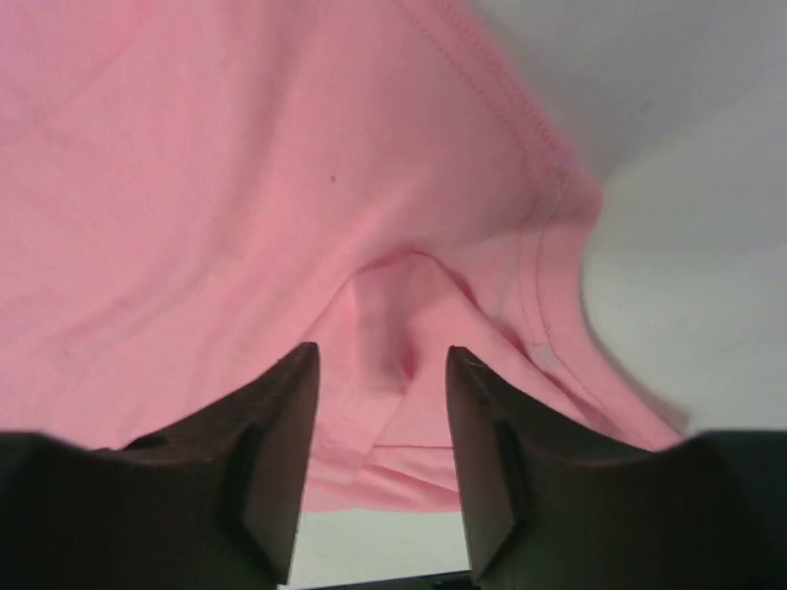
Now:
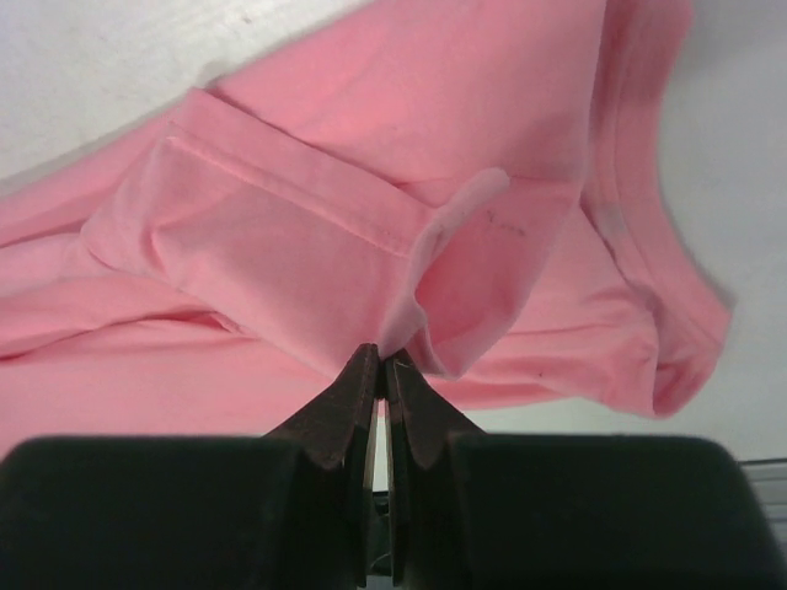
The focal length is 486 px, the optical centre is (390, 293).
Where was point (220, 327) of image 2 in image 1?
hidden
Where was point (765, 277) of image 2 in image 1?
[726, 381]
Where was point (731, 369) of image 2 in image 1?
hidden
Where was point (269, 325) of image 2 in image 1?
hidden
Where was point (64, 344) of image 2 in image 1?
hidden
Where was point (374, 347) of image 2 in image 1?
moved
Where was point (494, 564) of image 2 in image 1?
on the gripper
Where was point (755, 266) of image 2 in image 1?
[710, 374]
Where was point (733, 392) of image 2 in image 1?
hidden
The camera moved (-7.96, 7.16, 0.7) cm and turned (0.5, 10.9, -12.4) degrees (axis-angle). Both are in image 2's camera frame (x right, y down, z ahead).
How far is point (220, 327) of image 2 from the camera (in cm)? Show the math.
Same point in image 1: hidden, so can't triangulate
Depth ~ 28.4 cm
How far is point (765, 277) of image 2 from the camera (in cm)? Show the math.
Same point in image 1: (726, 381)
Lens distortion: small
Corrected for the turn = (726, 381) rotated by (-0.5, -10.9, 12.4) degrees = (582, 431)
Parallax in x = 582 - 765 = -183 px
Pixels from centre = 582 - 390 = 192 px
Depth = (focal length * move right - pixels from centre * move ahead) / parallax = (486 * (-7.96) - 192 * 0.7) / (-183) = (-3868.56 - 134.4) / (-183) = -4002.96 / (-183) = 21.9 cm
